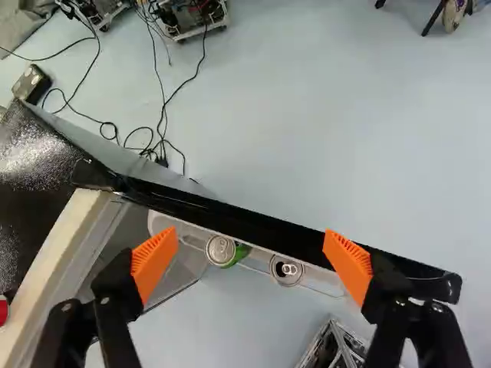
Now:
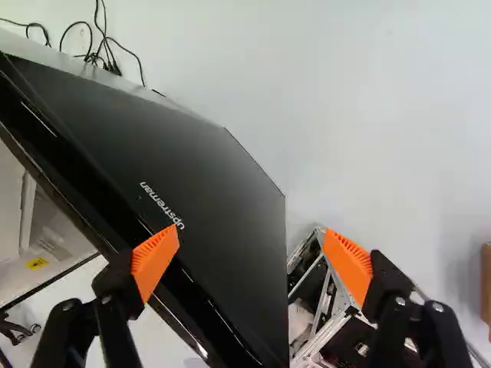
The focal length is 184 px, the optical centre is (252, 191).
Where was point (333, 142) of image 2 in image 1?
[340, 231]
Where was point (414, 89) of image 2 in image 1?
[405, 191]
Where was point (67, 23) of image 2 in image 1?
[135, 127]
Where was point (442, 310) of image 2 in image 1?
on the gripper
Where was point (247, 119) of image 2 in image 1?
[264, 206]
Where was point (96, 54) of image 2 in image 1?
[152, 149]
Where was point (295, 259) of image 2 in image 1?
[310, 360]
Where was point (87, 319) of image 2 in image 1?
on the gripper
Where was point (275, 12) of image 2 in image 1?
[289, 135]
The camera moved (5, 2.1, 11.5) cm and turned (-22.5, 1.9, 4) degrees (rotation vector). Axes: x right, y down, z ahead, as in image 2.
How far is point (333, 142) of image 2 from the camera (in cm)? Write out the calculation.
Match in image 1: (340, 231)
Lens distortion: small
Corrected for the turn = (340, 231) rotated by (22.5, -1.9, -4) degrees = (333, 152)
Shift in y = 152 − 142 = 10 px
Pixels from centre = 152 − 191 = -39 px
Depth = (focal length × move down − pixels from centre × move ahead) ÷ shift = (184 × 2.1 − (-39) × 11.5) ÷ 10 = (386.4 − (-448.5)) ÷ 10 = 834.9 ÷ 10 = 83.5 cm
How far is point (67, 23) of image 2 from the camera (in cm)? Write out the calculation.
Match in image 1: (135, 127)
Lens distortion: too large to triangulate
Depth by eye ≈ 93.2 cm
